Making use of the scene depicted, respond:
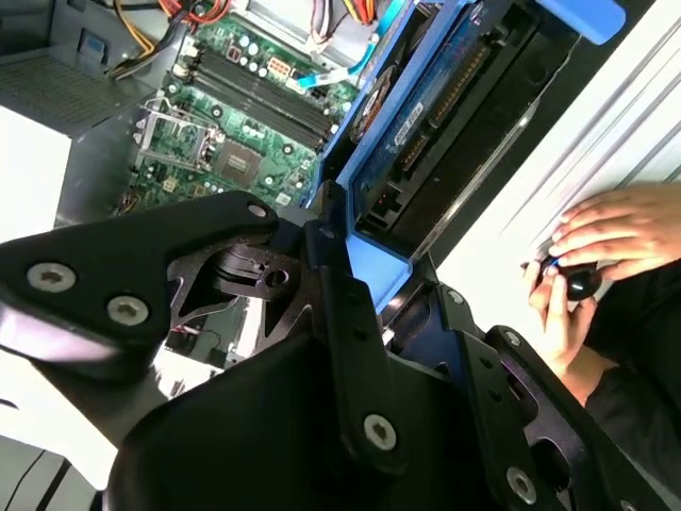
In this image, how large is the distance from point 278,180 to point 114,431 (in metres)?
0.387

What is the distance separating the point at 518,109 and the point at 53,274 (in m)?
0.118

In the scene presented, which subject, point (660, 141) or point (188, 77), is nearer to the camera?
point (188, 77)

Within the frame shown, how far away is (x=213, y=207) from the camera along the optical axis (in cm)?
10.2

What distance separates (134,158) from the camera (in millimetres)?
420

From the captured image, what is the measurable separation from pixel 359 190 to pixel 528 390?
0.271ft

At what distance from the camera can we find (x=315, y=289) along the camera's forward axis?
0.096 meters

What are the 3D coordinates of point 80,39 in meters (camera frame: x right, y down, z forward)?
(-0.231, -0.191, 0.372)

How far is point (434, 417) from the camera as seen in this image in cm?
8.2

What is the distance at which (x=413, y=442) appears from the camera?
74 millimetres

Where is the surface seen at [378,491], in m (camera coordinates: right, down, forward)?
(0.006, 0.036, 0.062)

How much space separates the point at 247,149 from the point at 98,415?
379mm

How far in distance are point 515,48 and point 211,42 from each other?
1.071 ft

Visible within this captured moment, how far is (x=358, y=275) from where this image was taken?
13.9 centimetres

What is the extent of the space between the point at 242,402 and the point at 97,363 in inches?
0.89

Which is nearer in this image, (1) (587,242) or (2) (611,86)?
(2) (611,86)

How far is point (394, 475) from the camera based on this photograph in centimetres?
6.1

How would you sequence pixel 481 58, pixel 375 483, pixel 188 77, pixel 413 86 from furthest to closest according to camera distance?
pixel 188 77 → pixel 413 86 → pixel 481 58 → pixel 375 483

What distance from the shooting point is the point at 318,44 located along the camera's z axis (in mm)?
361

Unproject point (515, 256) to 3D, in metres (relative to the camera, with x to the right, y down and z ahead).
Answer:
(0.212, 0.003, 0.504)

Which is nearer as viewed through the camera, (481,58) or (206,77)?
(481,58)

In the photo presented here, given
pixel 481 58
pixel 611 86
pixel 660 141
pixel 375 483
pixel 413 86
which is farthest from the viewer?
pixel 660 141

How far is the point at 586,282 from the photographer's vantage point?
0.461 m
